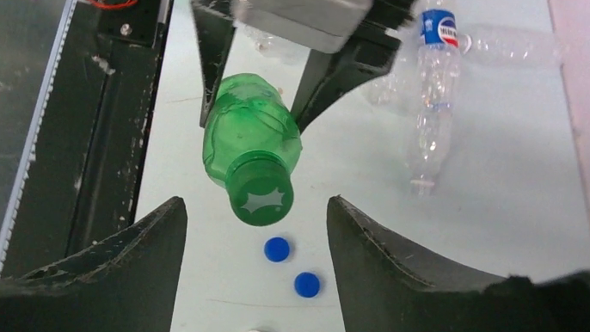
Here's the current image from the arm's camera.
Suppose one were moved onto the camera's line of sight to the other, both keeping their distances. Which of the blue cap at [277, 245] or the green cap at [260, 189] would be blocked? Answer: the blue cap
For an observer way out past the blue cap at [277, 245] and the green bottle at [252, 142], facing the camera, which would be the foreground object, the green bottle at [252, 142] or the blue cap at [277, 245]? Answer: the blue cap
